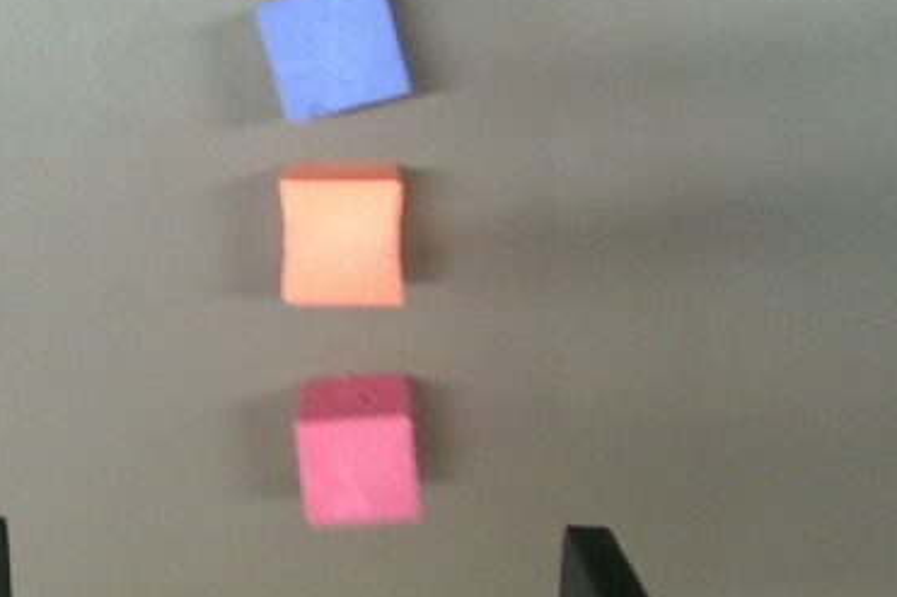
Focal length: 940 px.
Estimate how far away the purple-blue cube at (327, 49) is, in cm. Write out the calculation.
Physical size ≈ 6.1 cm
Endpoints: (270, 64), (395, 33)
Size in pixels = √((395 - 270)² + (64 - 33)²) = 129 px
Depth = focal length × physical size / size in pixels = 940 × 6.1 / 129 = 44.4 cm
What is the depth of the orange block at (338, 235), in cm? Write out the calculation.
Physical size ≈ 5.9 cm
Endpoints: (284, 235), (400, 235)
Size in pixels = 400 - 284 = 116 px
Depth = focal length × physical size / size in pixels = 940 × 5.9 / 116 = 47.8 cm
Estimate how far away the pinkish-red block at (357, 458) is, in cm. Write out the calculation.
Physical size ≈ 7.9 cm
Endpoints: (350, 379), (363, 526)
Size in pixels = √((363 - 350)² + (526 - 379)²) = 148 px
Depth = focal length × physical size / size in pixels = 940 × 7.9 / 148 = 50.2 cm
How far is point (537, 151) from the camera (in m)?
0.514
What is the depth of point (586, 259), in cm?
52.5
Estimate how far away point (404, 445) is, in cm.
48.8
